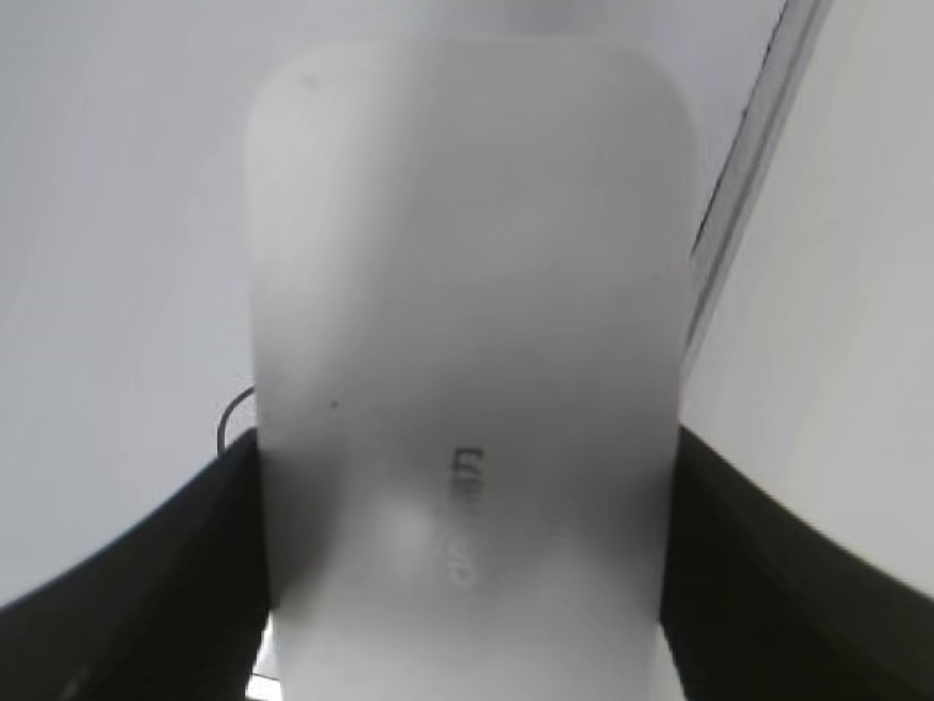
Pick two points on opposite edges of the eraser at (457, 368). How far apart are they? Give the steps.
Actual size ≈ 5.8 cm
Opposite edges: (256, 368), (677, 368)
Apparent size = 677 − 256 = 421 px
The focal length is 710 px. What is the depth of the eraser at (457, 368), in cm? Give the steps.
Distance = focal length × actual size / apparent size = 710 × 5.8 / 421 = 9.8 cm
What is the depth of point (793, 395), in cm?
32.8
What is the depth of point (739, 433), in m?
0.329
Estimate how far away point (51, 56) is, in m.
0.285
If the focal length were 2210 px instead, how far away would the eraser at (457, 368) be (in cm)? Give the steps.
Distance = focal length × actual size / apparent size = 2210 × 5.8 / 421 = 30.4 cm
